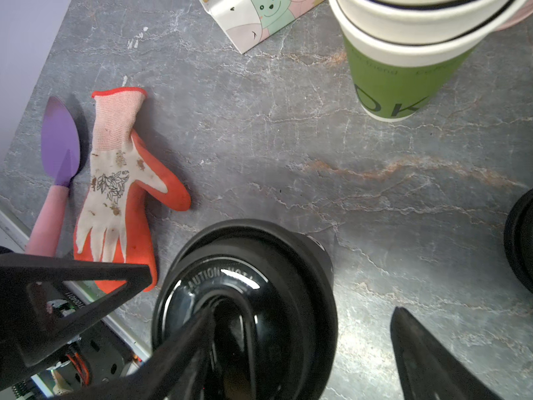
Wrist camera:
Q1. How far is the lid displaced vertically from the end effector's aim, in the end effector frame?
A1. 1.9 cm up

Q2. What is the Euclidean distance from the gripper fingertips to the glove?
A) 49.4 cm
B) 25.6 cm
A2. B

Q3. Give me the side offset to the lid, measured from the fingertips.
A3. 2.0 cm left

